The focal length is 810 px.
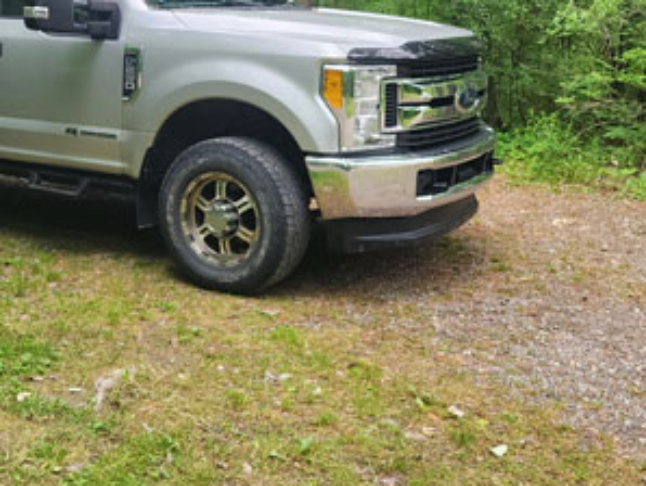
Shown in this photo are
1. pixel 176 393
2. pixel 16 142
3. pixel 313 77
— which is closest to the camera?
pixel 176 393

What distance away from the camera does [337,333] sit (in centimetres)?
420

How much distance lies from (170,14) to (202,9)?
316mm

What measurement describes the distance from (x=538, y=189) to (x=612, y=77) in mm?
1478

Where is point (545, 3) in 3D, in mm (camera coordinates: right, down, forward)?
(2295, -2528, 8674)

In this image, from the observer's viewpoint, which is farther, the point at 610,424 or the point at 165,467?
the point at 610,424

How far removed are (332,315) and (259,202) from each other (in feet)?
2.33

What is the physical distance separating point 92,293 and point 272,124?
1408 millimetres

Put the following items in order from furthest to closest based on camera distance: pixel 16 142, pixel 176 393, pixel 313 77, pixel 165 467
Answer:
pixel 16 142 > pixel 313 77 > pixel 176 393 > pixel 165 467

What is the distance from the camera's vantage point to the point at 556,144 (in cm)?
840

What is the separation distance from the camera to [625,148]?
8.23 meters

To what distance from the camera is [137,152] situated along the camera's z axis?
15.6 ft

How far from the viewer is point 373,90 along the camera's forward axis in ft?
14.0

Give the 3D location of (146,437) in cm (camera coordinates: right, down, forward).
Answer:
(-66, 72, 305)

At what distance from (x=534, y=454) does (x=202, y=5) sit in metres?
3.24

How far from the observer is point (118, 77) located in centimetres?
468

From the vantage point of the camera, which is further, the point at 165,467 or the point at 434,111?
the point at 434,111

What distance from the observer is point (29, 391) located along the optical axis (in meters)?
3.34

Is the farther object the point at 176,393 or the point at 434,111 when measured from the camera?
the point at 434,111

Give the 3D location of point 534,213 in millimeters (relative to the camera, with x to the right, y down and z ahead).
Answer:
(1616, -259, 6695)

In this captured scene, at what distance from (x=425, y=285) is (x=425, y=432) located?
1721mm

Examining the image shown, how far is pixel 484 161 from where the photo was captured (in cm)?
517

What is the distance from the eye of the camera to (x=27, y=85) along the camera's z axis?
4.93 metres
